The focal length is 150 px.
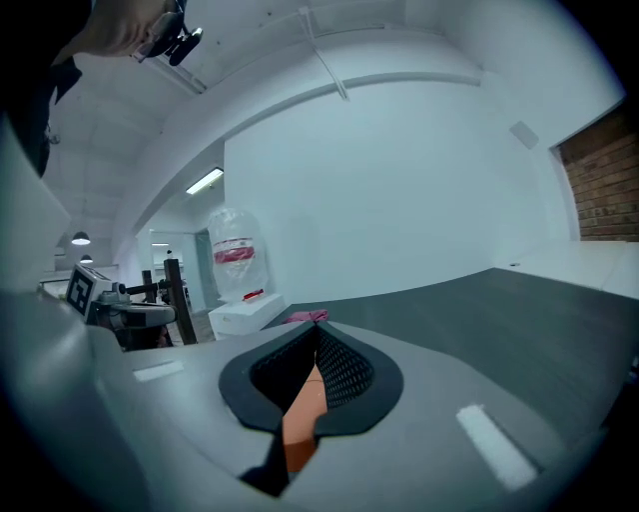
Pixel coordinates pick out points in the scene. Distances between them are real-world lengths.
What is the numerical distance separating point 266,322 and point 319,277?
0.34 m

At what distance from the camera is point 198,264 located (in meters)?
3.22

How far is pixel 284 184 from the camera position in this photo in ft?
2.66

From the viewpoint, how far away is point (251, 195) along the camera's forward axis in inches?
34.37

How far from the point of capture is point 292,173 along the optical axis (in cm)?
79.7

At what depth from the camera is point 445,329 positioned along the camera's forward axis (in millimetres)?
309

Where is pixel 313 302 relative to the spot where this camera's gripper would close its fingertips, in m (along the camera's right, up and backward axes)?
(-0.033, -0.241, -0.696)

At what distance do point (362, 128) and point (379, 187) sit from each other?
361 millimetres

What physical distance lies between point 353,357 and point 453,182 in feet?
3.02

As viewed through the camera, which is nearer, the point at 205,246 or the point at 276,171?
the point at 276,171

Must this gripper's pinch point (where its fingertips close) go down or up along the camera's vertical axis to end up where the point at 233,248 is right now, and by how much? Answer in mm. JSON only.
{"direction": "up", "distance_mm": 54}

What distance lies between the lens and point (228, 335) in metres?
0.54

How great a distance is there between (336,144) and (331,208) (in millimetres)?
363

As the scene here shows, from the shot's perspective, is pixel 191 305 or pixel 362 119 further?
pixel 191 305

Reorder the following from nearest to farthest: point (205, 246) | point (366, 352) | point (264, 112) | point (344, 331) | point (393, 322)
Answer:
point (366, 352) → point (344, 331) → point (393, 322) → point (264, 112) → point (205, 246)

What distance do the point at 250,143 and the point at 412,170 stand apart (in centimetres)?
103.0

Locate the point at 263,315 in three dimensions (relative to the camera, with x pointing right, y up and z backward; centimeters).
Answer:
(-25.1, -29.2, -60.9)

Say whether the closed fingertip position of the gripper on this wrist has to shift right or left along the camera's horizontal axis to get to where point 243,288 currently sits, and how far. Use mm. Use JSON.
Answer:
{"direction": "left", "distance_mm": 330}

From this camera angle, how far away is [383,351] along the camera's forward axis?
0.07 meters

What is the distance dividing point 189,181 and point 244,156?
1.04 m

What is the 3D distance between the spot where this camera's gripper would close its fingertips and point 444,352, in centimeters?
35.7

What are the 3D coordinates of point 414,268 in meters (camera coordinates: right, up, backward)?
(0.458, -0.095, -0.663)

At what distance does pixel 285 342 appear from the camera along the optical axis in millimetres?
82

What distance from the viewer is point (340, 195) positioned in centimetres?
73.6

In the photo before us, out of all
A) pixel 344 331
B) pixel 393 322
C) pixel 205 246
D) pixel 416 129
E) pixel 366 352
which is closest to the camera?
pixel 366 352

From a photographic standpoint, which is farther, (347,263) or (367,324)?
(347,263)

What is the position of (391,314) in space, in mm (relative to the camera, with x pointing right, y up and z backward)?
(256, -235, -487)
